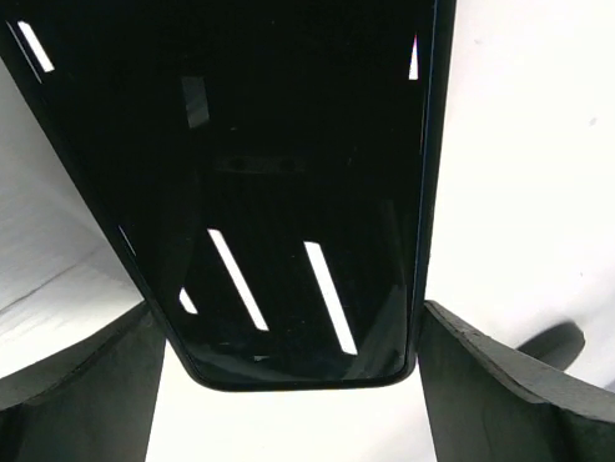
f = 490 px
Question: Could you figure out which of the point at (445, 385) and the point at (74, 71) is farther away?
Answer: point at (445, 385)

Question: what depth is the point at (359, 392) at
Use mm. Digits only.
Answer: 297

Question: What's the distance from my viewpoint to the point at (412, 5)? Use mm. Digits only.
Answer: 83

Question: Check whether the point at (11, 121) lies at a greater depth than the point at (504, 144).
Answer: no

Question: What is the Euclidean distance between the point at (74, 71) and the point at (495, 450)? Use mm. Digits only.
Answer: 100

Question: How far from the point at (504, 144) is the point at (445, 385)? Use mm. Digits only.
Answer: 106

